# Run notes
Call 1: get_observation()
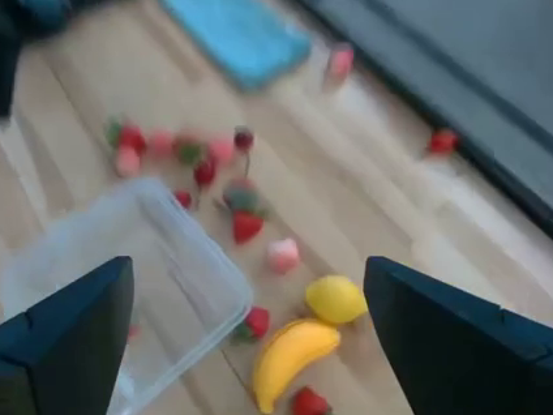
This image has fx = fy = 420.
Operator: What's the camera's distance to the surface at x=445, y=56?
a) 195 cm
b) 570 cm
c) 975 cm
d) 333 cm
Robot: a
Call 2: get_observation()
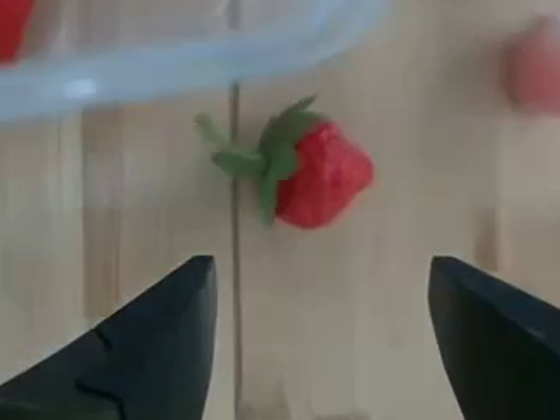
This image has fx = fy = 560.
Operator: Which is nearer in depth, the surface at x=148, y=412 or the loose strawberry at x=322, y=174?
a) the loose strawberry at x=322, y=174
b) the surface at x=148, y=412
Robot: b
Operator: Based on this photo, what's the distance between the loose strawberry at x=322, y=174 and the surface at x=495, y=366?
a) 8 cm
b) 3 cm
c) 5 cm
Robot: a
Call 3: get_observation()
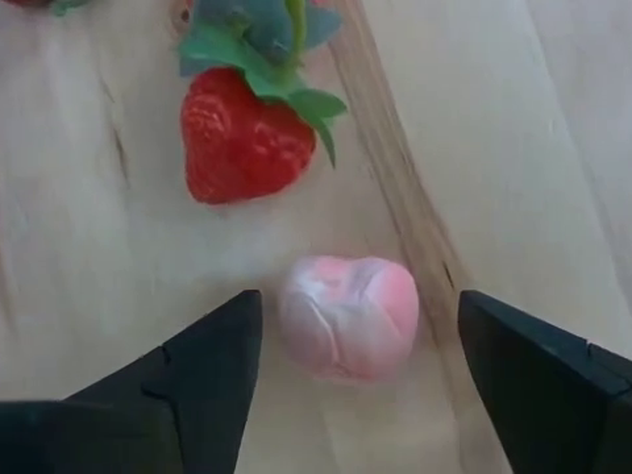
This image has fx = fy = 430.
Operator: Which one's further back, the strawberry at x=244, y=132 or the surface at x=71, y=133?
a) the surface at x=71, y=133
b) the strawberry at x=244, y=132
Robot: a
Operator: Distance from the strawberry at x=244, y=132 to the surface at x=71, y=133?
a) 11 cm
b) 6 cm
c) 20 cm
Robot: b
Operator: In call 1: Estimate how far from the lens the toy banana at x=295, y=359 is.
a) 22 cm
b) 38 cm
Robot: b
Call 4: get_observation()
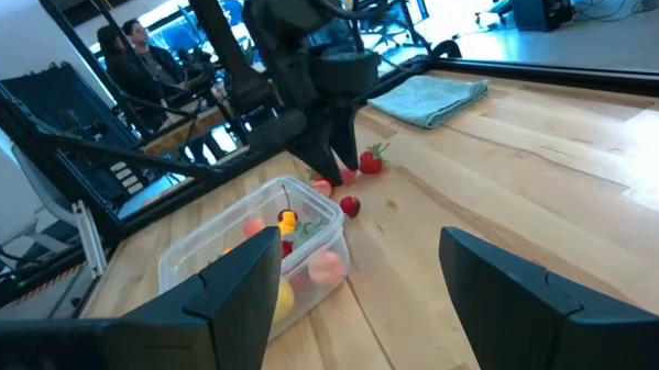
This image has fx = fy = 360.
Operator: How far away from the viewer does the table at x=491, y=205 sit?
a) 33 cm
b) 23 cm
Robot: a
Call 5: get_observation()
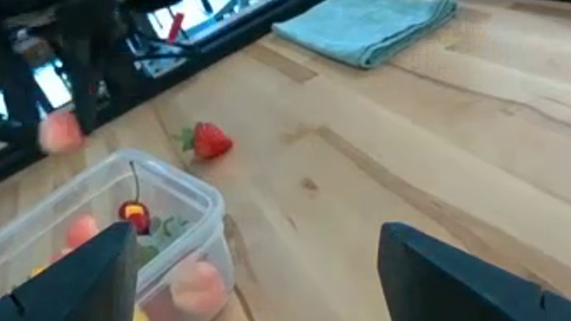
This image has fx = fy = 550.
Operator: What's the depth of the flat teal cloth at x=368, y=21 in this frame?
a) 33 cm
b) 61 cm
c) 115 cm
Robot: b
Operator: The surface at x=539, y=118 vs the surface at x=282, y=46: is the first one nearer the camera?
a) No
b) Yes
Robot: b
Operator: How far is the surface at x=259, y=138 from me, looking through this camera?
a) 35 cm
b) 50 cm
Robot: b
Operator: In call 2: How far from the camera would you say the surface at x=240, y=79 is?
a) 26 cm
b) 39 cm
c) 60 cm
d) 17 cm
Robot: d
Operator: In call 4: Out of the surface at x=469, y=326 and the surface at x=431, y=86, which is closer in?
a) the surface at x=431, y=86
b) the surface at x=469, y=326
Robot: b
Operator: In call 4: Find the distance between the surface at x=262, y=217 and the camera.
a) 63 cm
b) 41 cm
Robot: b
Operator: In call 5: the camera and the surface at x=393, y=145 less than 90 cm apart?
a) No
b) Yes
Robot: b
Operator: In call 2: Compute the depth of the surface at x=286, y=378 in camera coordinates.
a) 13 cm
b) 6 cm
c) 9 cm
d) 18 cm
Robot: d
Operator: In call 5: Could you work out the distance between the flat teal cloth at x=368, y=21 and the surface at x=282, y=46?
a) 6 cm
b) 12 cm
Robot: b
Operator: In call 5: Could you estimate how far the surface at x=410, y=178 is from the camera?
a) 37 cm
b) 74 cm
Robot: a
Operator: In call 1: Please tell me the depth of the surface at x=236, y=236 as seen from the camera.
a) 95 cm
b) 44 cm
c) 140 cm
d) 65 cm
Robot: b
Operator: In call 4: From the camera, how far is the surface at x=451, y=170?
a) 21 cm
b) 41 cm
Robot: b
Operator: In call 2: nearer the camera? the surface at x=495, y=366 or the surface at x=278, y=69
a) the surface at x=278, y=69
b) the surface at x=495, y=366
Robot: b
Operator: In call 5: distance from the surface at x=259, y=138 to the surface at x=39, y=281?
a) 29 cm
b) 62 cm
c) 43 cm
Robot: c
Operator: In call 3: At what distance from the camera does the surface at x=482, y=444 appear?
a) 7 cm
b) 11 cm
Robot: b
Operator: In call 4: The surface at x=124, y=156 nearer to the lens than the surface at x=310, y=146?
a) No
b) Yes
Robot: a
